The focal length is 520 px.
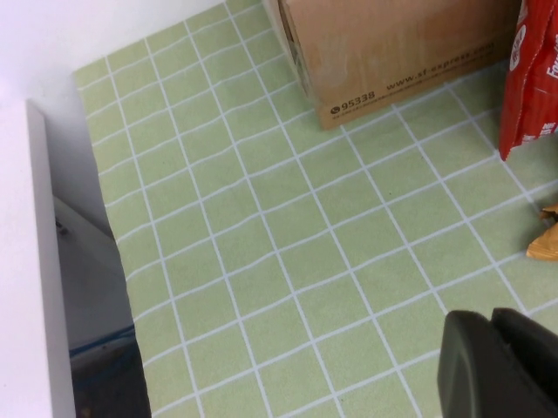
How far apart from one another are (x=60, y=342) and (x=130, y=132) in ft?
0.721

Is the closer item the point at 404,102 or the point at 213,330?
the point at 213,330

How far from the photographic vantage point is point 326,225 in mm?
442

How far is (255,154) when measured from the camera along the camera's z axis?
49.6cm

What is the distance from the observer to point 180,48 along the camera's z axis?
23.27 inches

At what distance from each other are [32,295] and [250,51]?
32.6 centimetres

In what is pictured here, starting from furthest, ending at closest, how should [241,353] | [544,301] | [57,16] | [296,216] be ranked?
[57,16]
[296,216]
[241,353]
[544,301]

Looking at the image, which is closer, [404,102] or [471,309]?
[471,309]

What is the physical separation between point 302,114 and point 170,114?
0.144m

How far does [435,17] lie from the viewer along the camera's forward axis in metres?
0.388

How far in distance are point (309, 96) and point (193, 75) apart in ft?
0.585

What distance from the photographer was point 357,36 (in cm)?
38.2

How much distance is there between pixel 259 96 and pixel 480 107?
8.26 inches

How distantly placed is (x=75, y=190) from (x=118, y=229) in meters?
0.333

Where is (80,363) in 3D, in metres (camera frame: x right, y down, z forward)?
(-0.553, 0.423, 1.459)

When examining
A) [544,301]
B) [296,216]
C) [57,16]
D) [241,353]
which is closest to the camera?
[544,301]

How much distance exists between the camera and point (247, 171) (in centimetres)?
48.9

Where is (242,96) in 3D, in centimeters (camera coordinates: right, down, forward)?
(-3.8, -11.8, 53.4)

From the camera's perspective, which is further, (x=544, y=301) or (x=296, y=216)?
(x=296, y=216)

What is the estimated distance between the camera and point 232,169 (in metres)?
0.495

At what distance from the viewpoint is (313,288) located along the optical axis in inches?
16.49

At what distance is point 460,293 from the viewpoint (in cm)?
38.7

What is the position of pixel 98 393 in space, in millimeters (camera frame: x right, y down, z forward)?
(-490, 490, 1415)
